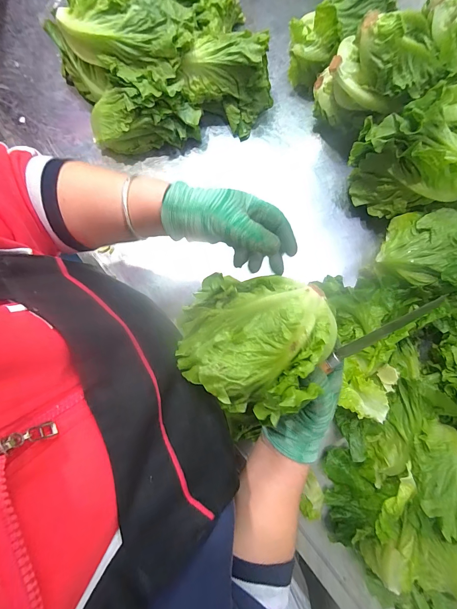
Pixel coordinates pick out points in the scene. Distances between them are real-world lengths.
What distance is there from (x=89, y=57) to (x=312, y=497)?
0.73m

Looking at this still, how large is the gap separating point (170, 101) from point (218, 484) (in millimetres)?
511

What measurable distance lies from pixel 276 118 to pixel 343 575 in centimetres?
72.2

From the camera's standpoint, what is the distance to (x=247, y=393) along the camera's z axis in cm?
26.9

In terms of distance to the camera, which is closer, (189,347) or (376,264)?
(189,347)

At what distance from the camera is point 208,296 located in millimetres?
292

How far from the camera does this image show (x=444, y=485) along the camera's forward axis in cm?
34.2

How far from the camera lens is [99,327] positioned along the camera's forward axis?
9.05 inches

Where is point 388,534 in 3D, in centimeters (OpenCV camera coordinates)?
(19.5, 27.8, 35.3)

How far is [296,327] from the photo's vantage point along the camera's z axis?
0.825 ft

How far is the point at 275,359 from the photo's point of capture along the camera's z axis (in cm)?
25.2

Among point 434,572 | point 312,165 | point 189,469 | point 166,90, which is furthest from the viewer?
point 312,165

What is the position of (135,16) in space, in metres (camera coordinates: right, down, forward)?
(-0.133, -0.419, 0.436)

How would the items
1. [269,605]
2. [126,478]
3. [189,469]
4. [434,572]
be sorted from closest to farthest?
1. [126,478]
2. [189,469]
3. [269,605]
4. [434,572]

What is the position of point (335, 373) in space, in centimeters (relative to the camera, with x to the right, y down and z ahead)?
(11.4, 7.2, 30.8)

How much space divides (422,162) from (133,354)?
1.306 feet

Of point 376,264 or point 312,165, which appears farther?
point 312,165

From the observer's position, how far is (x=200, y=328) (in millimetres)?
297

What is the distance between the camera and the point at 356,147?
0.39m

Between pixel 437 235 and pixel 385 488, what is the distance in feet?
1.16

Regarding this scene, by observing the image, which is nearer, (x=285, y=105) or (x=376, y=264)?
(x=376, y=264)

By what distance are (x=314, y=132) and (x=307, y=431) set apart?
50.0 centimetres

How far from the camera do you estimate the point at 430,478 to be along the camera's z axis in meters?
0.35
